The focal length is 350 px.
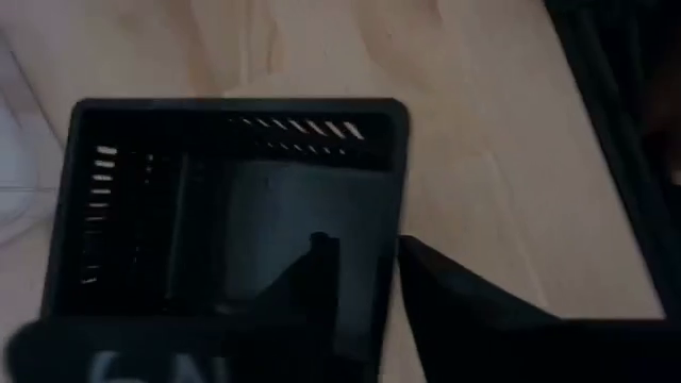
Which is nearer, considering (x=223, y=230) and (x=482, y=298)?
(x=482, y=298)

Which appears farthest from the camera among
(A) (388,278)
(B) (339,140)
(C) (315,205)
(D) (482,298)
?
(C) (315,205)

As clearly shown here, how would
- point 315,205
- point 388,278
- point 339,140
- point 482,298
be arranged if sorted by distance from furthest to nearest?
point 315,205 → point 339,140 → point 388,278 → point 482,298

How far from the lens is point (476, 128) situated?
0.199 metres

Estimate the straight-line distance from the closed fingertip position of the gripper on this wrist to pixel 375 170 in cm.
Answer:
6.9

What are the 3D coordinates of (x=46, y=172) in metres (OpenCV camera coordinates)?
(-0.187, -0.014, 0.215)

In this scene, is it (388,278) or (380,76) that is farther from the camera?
(380,76)

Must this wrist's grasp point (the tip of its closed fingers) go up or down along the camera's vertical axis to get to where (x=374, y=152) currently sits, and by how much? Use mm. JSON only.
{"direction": "up", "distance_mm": 37}

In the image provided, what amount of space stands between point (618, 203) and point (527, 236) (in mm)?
54

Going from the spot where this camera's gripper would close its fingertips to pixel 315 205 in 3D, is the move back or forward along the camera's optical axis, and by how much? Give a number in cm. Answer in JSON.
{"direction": "forward", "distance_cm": 7.2}

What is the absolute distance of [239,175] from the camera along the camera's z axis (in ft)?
0.630

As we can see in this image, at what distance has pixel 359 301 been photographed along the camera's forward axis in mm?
167

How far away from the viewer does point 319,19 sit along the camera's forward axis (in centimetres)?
20.2

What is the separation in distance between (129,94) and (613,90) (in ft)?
0.937

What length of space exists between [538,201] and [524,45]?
9.0 cm

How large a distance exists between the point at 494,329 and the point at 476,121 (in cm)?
16.5

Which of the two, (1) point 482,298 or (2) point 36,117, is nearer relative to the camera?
(1) point 482,298

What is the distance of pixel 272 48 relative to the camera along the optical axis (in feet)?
0.669

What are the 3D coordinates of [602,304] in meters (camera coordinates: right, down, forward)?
(0.150, 0.064, 0.197)

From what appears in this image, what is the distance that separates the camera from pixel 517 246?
7.89 inches

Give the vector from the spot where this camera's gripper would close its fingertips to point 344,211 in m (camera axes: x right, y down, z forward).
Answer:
(-0.009, -0.011, 0.068)

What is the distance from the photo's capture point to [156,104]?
0.439ft

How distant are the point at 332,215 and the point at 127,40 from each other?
0.168 m

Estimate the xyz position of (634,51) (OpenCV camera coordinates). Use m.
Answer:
(0.165, -0.081, 0.192)

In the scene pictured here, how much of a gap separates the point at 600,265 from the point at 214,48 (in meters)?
0.260

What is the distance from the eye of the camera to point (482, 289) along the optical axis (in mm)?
70

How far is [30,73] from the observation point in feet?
0.701
